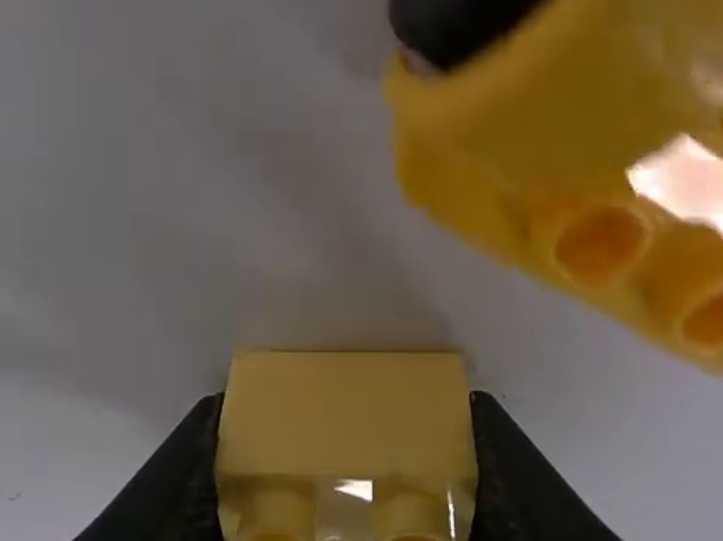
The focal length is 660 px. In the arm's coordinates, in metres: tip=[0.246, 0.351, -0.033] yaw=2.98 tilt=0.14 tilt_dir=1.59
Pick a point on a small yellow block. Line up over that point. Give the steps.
Small yellow block: at (343, 428)
Going straight down, the gripper lands at: (349, 431)
Offset right in the picture ~ -0.001 m
Offset up in the picture ~ 0.013 m
Picture right, in the arm's axes = (cos(yaw), sin(yaw)) = (cos(2.98), sin(2.98)) = (-0.987, 0.161)
Picture up, in the arm's axes = (-sin(yaw), cos(yaw)) = (-0.161, -0.987)
Move = offset right * picture right + offset up * picture up = -0.001 * (-0.987, 0.161) + 0.013 * (-0.161, -0.987) = (-0.001, -0.013) m
New position = tip + move = (0.246, 0.351) + (-0.001, -0.013) = (0.245, 0.338) m
Distance to move = sqrt((-0.001)**2 + (-0.013)**2) = 0.013 m
Already lined up (within 0.02 m)? 0.013 < 0.02, so yes
